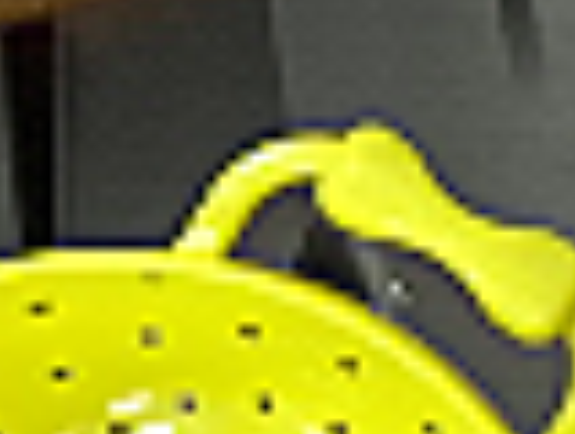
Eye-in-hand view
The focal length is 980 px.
The distance between the lens and pixel (x=439, y=417) is 14.2 cm.
The estimated depth of pixel (x=16, y=417) from the camera is 15.5 cm.
The depth of pixel (x=330, y=374) is 15.3 cm.
Between pixel (x=417, y=287) and pixel (x=200, y=59), the one closer to the camera is pixel (x=417, y=287).
Pixel (x=92, y=428) is at a depth of 15.9 cm.
